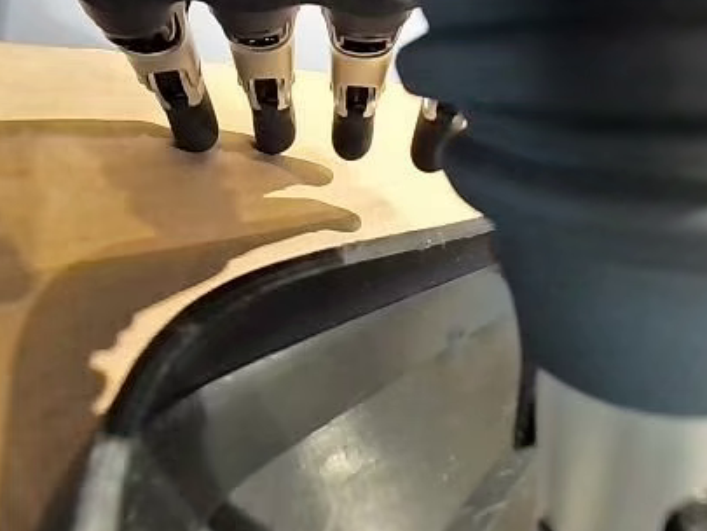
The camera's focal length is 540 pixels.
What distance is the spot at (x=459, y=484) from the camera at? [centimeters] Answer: Its depth is about 14.2 centimeters.
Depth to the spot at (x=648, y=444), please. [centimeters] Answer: 6.6 centimeters.
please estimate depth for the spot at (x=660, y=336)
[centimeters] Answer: I'd say 6.0 centimeters.
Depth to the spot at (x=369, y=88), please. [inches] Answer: Close to 5.6 inches.
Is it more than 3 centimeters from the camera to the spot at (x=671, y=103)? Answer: Yep
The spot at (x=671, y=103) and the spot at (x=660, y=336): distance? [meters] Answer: About 0.024 meters apart.
